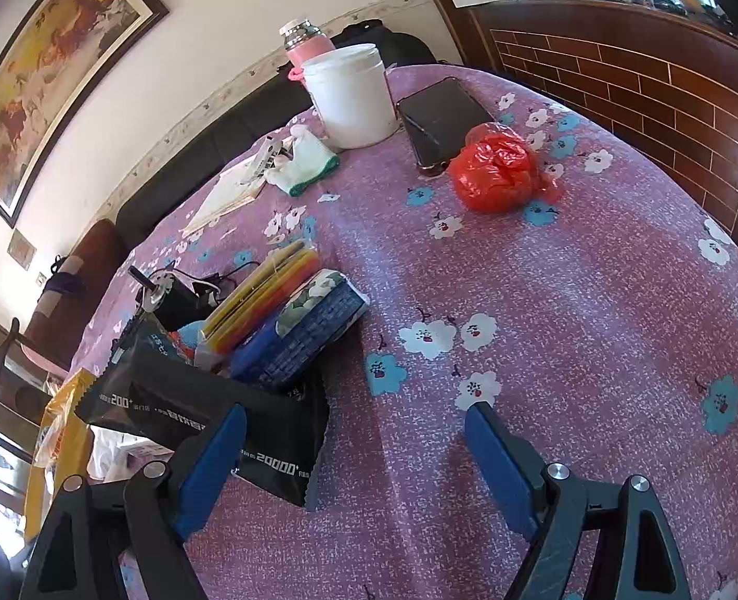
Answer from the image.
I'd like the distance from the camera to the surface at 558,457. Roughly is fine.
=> around 91 millimetres
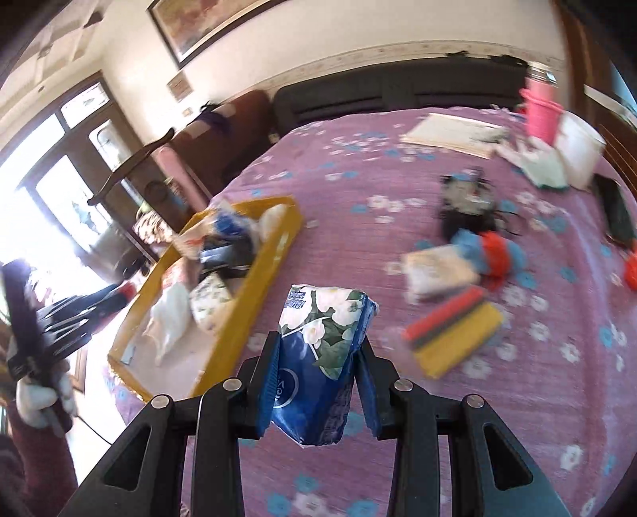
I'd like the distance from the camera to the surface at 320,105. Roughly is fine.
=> around 1325 millimetres
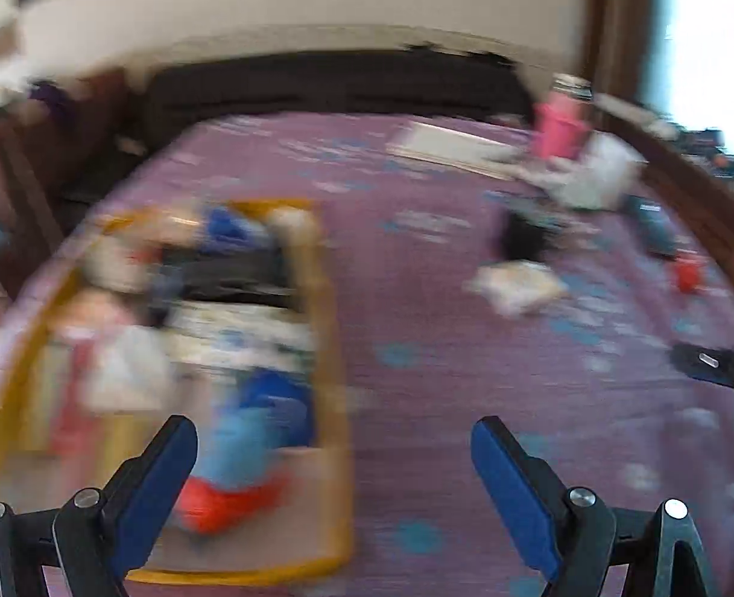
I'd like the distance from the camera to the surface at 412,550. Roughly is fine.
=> around 162 millimetres
